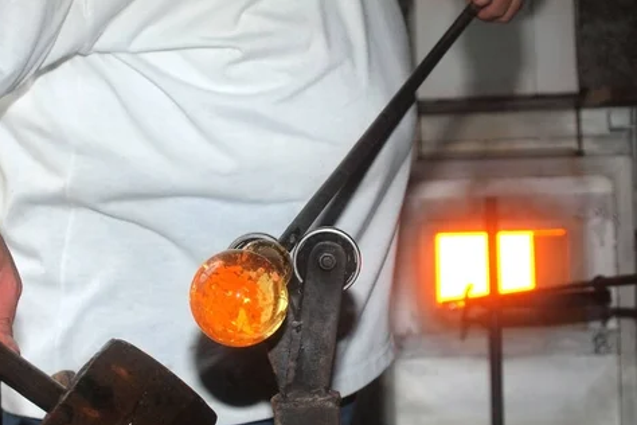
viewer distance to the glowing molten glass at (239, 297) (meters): 1.44
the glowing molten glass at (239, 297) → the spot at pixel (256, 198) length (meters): 0.47
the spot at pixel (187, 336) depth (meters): 1.94
